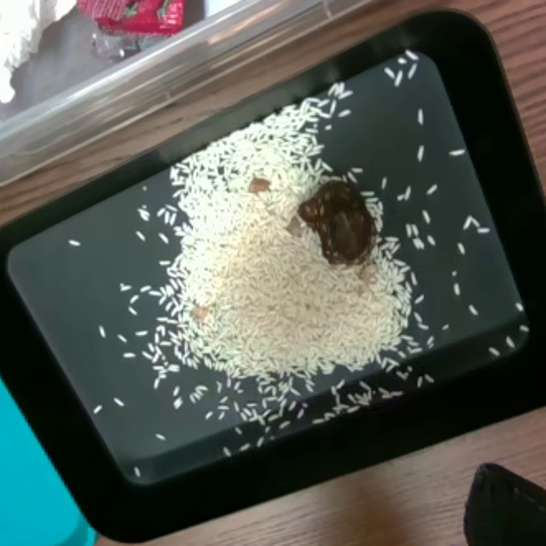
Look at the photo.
For the fingertips to be even with the black tray located at 35,286, the arm must advance 20.5 centimetres.
Relative to the jaws, the side-to-side position of the black tray located at 35,286 is 9.9 centimetres left.
